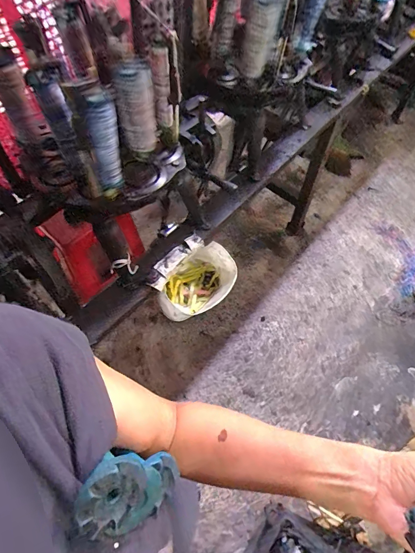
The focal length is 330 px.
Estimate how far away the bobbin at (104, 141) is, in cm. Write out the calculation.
Edge pixels: (99, 87), (111, 197)
Actual span: about 18.1 cm
Span in pixels = sqrt((111 - 99)^2 + (197 - 87)^2) = 111 px
Distance = focal length * actual span / span in pixels = 330 * 18.1 / 111 = 53.8 cm
